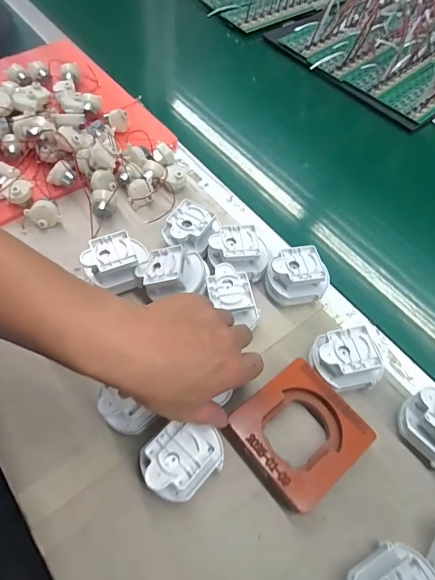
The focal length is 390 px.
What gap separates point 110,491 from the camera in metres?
0.347

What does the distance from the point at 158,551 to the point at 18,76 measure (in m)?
0.664

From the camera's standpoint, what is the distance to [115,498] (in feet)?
1.131

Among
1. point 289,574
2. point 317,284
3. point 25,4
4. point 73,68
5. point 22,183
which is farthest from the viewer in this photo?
point 25,4

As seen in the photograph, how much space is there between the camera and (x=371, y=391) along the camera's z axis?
41.2 cm

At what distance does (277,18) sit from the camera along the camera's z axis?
826 mm

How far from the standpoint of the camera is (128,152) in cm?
53.1

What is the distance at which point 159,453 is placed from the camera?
31.9cm

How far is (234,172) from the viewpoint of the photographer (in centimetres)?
128.6

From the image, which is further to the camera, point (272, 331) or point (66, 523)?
point (272, 331)

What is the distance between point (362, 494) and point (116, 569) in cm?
22.0

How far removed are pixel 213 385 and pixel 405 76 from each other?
2.380ft

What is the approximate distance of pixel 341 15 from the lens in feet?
2.384

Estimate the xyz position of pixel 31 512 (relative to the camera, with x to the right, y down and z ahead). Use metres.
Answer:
(-0.157, 0.188, 0.332)

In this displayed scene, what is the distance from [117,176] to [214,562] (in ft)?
1.457

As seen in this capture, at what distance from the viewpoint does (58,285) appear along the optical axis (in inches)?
10.45

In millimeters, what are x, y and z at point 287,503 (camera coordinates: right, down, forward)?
(62, 188, 347)

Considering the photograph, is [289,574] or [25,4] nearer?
[289,574]

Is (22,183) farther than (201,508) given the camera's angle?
Yes

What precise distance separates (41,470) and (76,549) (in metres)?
0.071

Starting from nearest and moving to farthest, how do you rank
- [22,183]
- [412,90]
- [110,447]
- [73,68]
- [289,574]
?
[289,574] → [110,447] → [22,183] → [73,68] → [412,90]

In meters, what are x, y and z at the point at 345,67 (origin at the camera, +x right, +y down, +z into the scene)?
(0.236, -0.411, 0.725)

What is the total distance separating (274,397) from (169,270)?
16.4 centimetres
